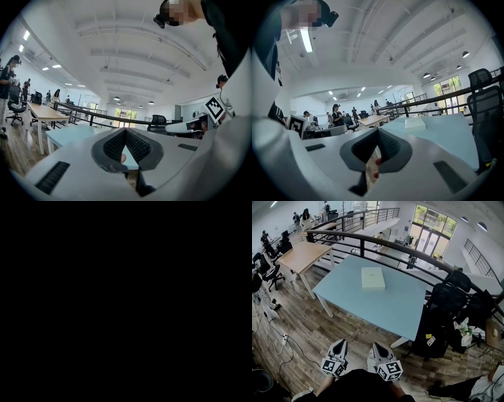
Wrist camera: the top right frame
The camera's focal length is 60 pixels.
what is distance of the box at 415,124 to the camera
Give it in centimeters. 64.0 cm
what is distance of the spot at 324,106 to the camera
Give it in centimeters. 538.7 cm
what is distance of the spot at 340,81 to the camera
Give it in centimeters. 222.6 cm
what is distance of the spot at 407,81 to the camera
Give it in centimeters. 468.3 cm
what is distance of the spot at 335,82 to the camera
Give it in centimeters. 210.6 cm
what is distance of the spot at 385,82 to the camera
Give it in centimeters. 339.1 cm
